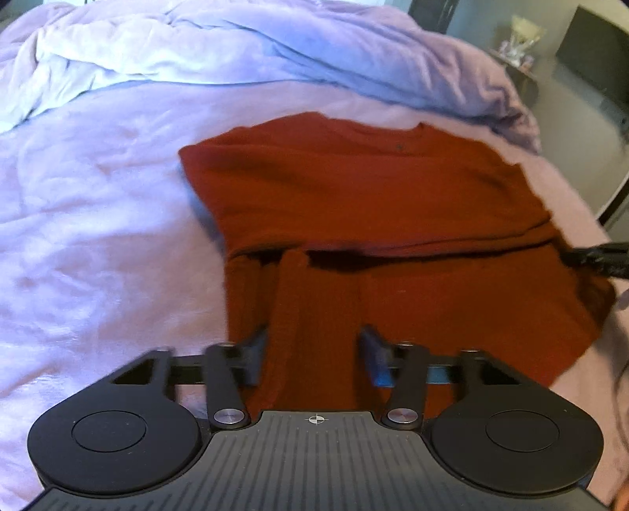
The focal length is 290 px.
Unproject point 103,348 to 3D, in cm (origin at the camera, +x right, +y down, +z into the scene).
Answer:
(-12.8, 5.4, 13.7)

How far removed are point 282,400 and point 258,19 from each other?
1.808 feet

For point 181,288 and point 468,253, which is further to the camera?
point 468,253

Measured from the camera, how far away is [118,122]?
28.9cm

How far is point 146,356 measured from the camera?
0.276ft

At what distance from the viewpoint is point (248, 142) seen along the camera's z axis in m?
0.272

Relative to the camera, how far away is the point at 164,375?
0.243 ft

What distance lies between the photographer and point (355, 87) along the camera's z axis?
470mm

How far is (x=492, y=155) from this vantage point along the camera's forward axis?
381mm

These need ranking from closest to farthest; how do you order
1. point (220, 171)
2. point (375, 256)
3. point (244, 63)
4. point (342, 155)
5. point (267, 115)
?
point (375, 256) < point (220, 171) < point (342, 155) < point (267, 115) < point (244, 63)

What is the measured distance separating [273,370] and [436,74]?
22.10 inches

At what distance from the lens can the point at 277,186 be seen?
236 millimetres

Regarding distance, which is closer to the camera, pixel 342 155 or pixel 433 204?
pixel 433 204

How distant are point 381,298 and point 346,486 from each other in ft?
0.510

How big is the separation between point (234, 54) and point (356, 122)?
0.821 feet

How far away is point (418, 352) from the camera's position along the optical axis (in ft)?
0.310

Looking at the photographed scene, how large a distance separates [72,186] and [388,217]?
29.5 centimetres

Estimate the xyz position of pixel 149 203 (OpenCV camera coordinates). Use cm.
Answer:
(-14.0, -4.7, 21.6)

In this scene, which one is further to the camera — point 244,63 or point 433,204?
point 244,63

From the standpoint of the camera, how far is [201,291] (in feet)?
0.587

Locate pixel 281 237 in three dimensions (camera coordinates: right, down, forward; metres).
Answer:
(-0.021, -0.014, 0.187)

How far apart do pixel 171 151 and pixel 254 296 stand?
199mm

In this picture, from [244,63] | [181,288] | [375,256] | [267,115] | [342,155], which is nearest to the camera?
[181,288]
